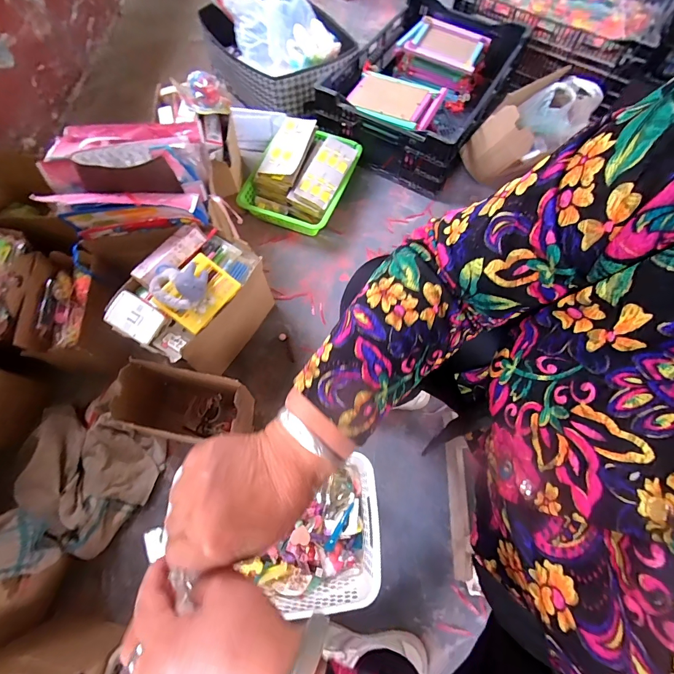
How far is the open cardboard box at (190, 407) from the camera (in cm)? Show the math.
Edges: (114, 392), (253, 420)
True span ≈ 26.0 cm
Apparent span = √((253 − 114)² + (420 − 392)²) = 142 px
Focal length ≈ 360 px
Distance = focal length × true span ÷ apparent span = 360 × 26.0 ÷ 142 = 65.9 cm
